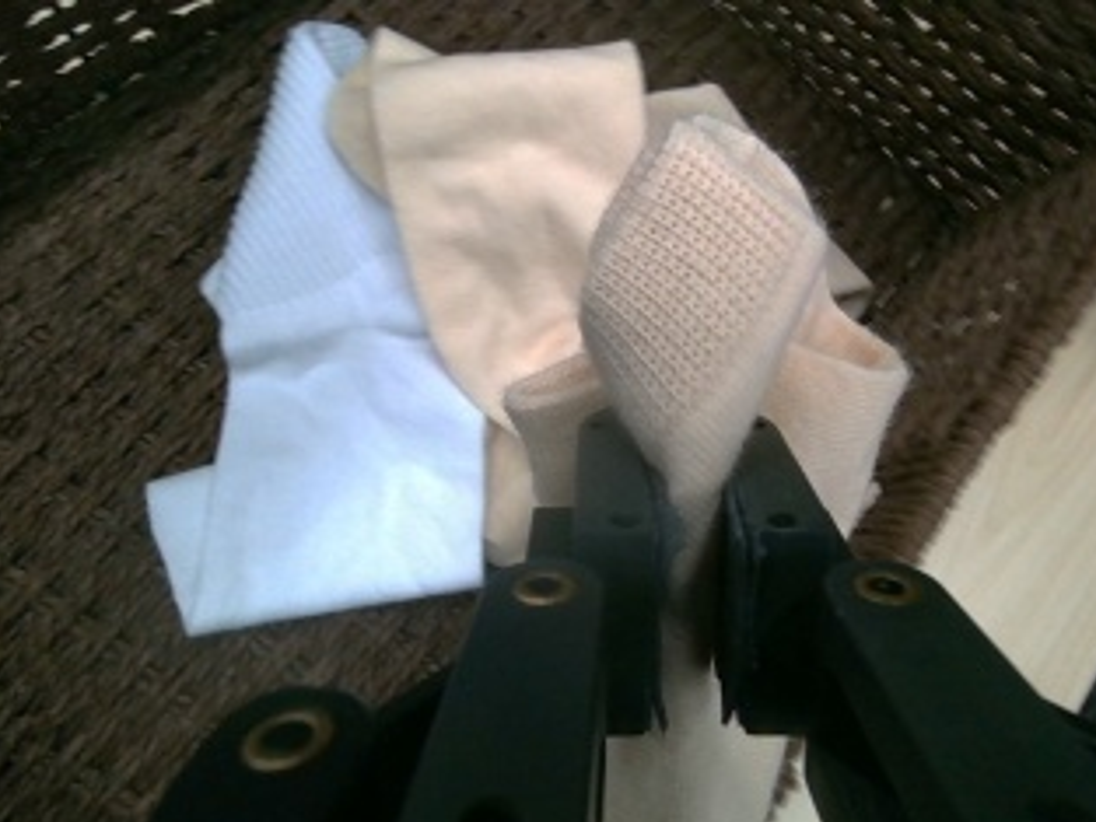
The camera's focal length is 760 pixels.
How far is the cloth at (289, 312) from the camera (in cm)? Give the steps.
Real size ≈ 14.0 cm
Edge pixels: (262, 145), (339, 608)
Size in pixels = √((339 - 262)² + (608 - 145)²) = 469 px
Depth = focal length × real size / size in pixels = 760 × 14.0 / 469 = 22.7 cm
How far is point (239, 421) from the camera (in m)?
0.228
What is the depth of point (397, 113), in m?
0.217
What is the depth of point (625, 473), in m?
0.090
